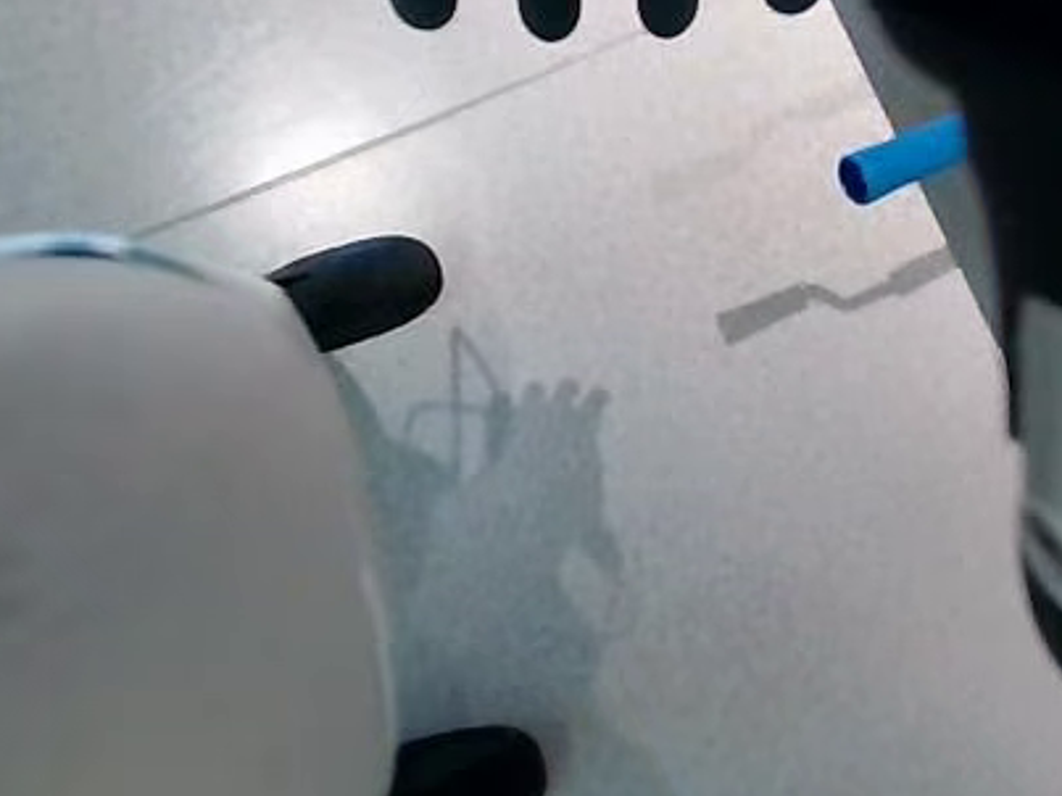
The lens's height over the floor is 62.4 cm.
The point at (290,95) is 0.0 cm above the floor.
